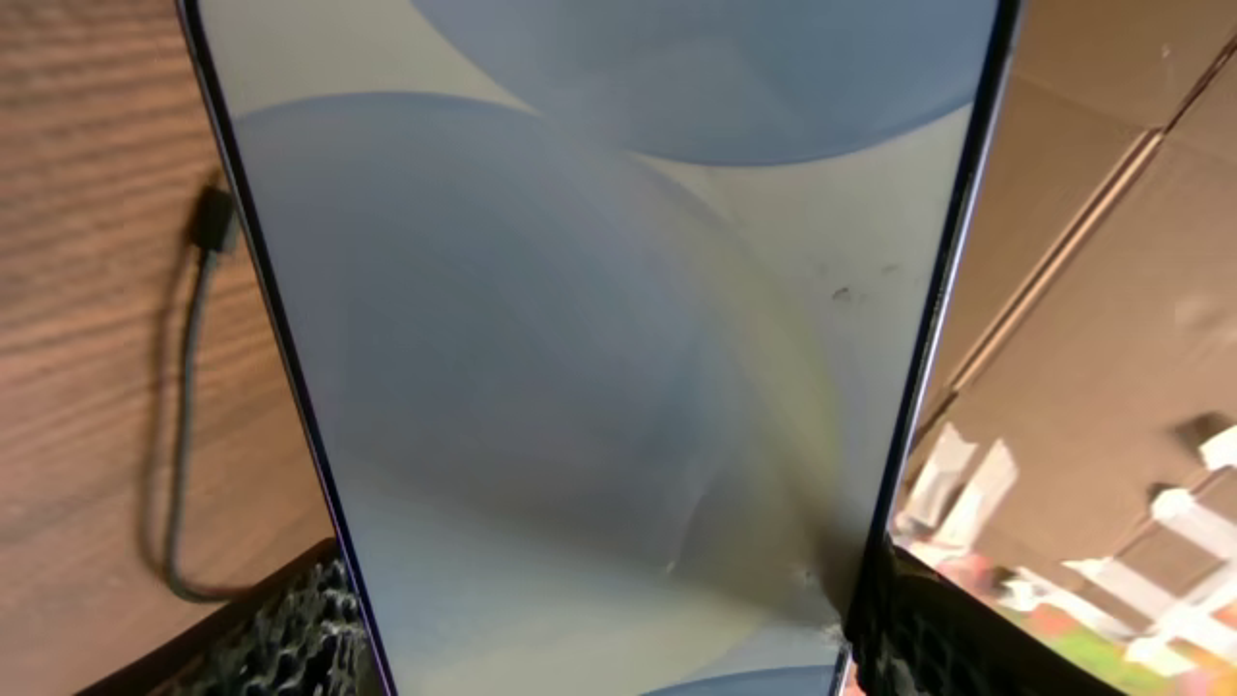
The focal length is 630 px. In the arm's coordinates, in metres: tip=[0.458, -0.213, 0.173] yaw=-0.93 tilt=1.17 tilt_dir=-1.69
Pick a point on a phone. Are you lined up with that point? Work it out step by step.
Phone: at (607, 203)
Where the gripper would land if it went straight down: (614, 571)
Offset right in the image ~ 0.027 m
Offset up in the image ~ 0.047 m
Image right, in the arm's axes = (cos(yaw), sin(yaw)) = (cos(-0.93), sin(-0.93)) = (0.598, -0.802)
Image up, in the arm's axes = (-sin(yaw), cos(yaw)) = (0.802, 0.598)
Move = offset right * image right + offset up * image up = 0.027 * (0.598, -0.802) + 0.047 * (0.802, 0.598) = (0.054, 0.006) m
New position = tip + move = (0.458, -0.213) + (0.054, 0.006) = (0.512, -0.207) m
Length of the move = sqrt(0.054**2 + 0.006**2) = 0.054 m
Lined up (within 0.02 m)? 0.054 >= 0.02, so no
